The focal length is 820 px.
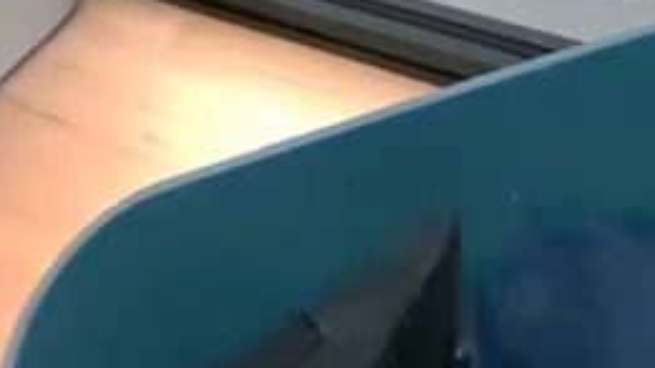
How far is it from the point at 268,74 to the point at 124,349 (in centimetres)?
14.1

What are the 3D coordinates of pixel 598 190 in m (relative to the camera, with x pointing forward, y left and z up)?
(0.194, -0.066, -0.002)

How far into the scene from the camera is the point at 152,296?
0.182 metres

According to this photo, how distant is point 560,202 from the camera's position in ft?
0.637

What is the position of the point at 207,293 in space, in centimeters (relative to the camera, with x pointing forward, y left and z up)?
(18.8, 2.4, -2.3)

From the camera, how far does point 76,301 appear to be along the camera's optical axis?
6.66 inches

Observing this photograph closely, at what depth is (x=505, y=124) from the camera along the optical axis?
0.572 ft

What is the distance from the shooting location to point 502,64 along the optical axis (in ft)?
0.843

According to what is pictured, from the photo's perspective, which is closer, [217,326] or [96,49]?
[217,326]

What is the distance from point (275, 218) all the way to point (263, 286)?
0.065 feet

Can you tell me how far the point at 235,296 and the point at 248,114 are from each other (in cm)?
11.1

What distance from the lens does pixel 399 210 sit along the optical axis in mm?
186

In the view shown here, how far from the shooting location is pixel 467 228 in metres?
0.195

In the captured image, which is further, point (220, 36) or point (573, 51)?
point (220, 36)

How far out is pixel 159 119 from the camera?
0.301 meters

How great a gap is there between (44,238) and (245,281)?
0.117m

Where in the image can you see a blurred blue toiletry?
(578, 328)

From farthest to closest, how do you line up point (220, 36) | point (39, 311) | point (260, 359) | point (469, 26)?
point (220, 36) > point (469, 26) > point (39, 311) > point (260, 359)
